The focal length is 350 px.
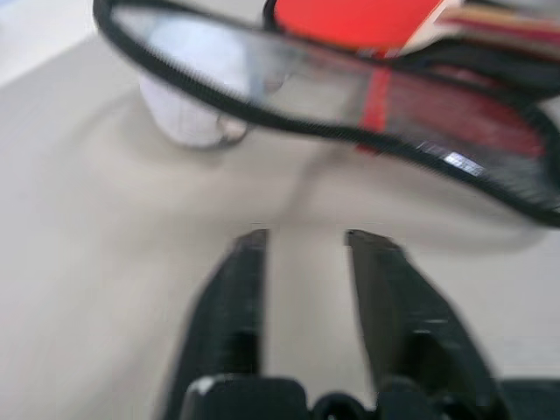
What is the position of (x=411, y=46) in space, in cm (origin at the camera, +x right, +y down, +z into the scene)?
(10.4, -13.0, 27.0)

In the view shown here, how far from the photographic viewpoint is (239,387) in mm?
51

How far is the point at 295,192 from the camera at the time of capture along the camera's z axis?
7.51 inches

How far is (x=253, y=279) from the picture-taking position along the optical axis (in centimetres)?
7.0

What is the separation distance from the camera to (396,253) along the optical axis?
8.1 centimetres

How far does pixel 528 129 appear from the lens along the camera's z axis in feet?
0.707

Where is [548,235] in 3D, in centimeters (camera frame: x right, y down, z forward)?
(13.3, 1.2, 16.9)

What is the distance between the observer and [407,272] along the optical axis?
7.5cm

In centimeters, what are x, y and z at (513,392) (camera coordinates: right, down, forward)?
(3.6, 2.8, 5.2)

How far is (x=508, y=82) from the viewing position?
23.9 centimetres

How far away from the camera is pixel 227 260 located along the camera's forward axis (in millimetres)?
79

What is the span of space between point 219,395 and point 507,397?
0.142 ft

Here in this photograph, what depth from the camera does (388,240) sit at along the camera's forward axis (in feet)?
0.296
